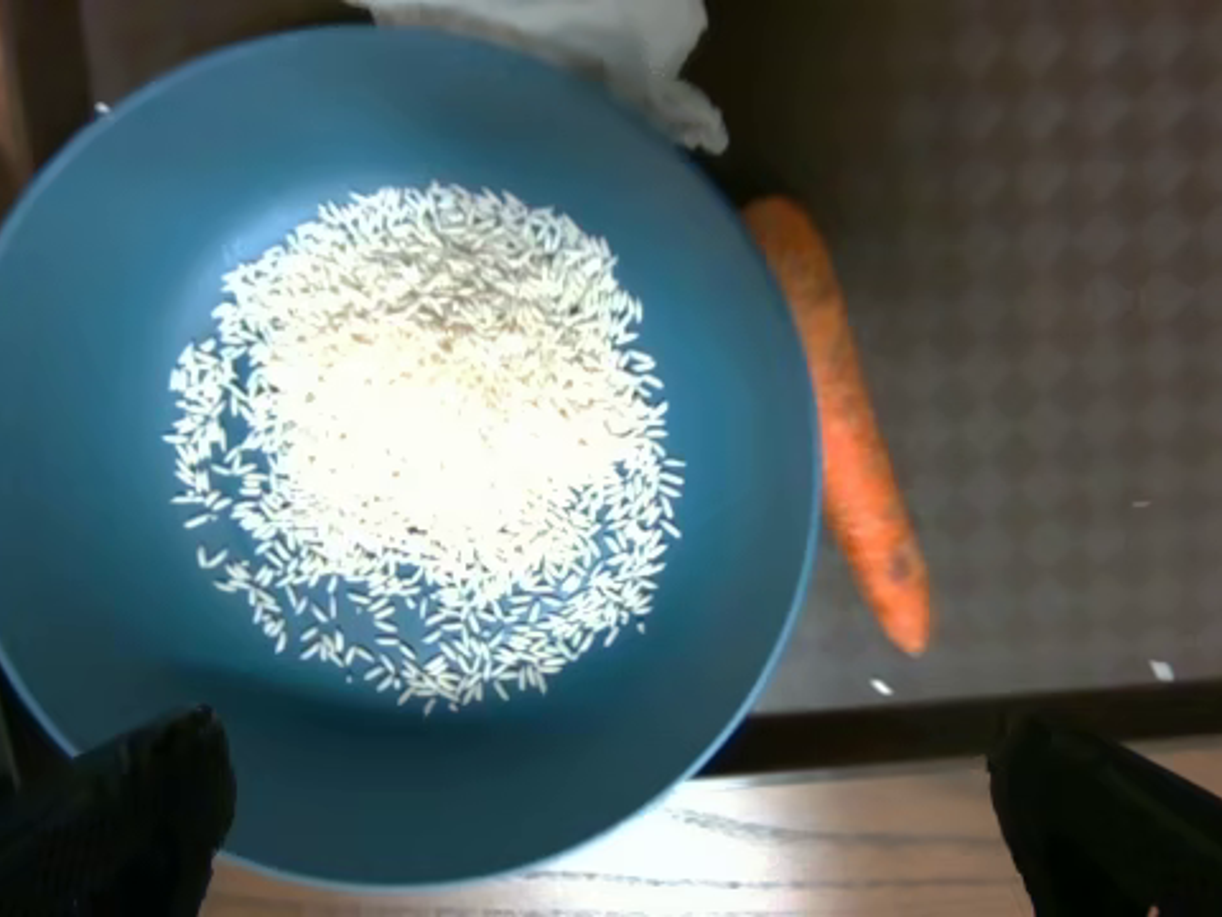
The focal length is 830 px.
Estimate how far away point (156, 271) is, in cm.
21.2
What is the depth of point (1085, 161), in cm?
23.2
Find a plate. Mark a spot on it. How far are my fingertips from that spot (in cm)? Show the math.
Where the fingertips would meet: at (602, 753), depth: about 9.5 cm
Plate: at (70, 459), depth: about 20.9 cm
Ahead = object depth - fingertip depth = 20.9 - 9.5 = 11.4 cm
Right of the fingertips: about -13.7 cm
Down from the fingertips: about -3.4 cm
Straight-line distance = sqrt(ahead^2 + right^2 + down^2) = sqrt(11.4^2 + (-13.7)^2 + (-3.4)^2) = 18.1 cm
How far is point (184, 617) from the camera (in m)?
0.231
